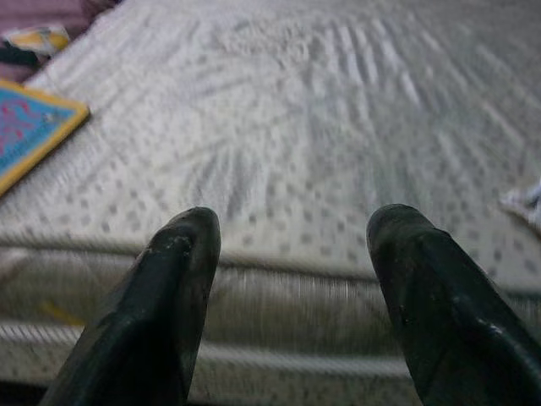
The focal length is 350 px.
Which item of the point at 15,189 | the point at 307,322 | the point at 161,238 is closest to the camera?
the point at 161,238

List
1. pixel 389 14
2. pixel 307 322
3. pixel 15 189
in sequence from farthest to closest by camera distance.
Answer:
pixel 389 14
pixel 15 189
pixel 307 322

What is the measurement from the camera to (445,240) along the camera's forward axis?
7.1 cm

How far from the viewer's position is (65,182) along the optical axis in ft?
0.970

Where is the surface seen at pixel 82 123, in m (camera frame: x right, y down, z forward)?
(-0.201, -0.085, 0.364)

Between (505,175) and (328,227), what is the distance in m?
0.181

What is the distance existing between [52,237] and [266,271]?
0.516ft

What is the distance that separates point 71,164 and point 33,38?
30.0cm

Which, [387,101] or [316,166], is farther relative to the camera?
[387,101]

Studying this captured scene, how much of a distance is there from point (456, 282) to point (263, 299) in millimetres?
183

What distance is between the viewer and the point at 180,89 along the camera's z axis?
0.425 meters

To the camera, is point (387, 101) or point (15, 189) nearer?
point (15, 189)

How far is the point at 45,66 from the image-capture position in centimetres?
47.0

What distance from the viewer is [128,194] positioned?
0.284m

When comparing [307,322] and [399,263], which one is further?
[307,322]

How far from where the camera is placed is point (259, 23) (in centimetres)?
61.9

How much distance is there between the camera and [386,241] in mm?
87

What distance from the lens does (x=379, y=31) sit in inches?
23.40

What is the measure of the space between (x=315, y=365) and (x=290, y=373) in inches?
1.06

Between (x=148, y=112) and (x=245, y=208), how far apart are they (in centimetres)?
19.2

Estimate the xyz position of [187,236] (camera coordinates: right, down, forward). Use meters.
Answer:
(-0.019, 0.007, 0.076)

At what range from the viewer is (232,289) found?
234 mm

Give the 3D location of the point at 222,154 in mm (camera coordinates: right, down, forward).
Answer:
(-47, -47, 325)
